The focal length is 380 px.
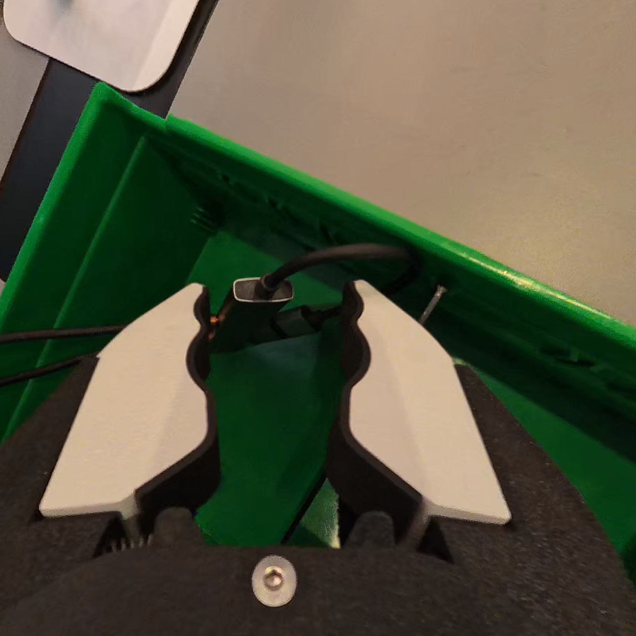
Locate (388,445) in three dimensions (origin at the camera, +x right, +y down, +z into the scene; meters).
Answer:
(0.013, 0.024, 0.074)

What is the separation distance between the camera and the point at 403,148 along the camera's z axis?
0.21m

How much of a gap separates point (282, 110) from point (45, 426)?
0.701ft

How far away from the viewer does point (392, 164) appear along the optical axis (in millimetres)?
211

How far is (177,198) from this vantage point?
0.19m

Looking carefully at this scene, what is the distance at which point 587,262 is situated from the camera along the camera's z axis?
0.19m

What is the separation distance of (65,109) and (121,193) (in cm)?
17.0

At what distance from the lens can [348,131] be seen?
216 millimetres

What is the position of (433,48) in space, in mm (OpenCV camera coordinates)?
(59, -142, 206)

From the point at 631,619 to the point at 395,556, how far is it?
3.1 centimetres

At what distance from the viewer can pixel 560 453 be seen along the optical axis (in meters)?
0.20

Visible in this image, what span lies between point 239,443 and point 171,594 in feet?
0.62

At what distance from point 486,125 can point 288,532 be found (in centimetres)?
23.6

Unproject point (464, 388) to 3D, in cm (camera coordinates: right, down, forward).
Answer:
(3.2, 1.6, 8.9)

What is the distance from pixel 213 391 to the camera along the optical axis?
23.3cm

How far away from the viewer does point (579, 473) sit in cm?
19.4

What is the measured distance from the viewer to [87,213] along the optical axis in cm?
15.2
